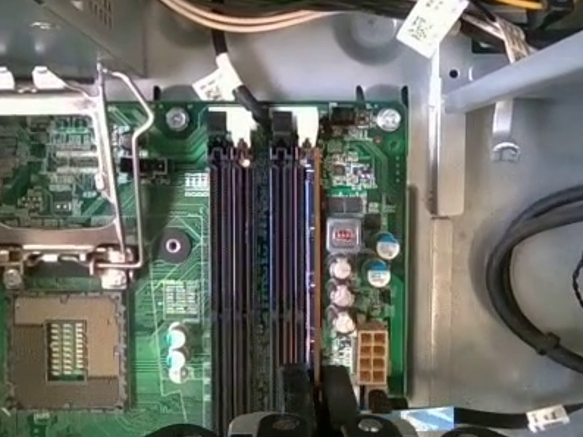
Operator: Does a 0.09m opening suffice to grasp the open processor socket across its width? Return JSON.
Robot: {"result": true}
Operator: Where along the depth axis is the ram, counting from the camera (meters)? Return JSON.
Robot: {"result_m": 0.190}
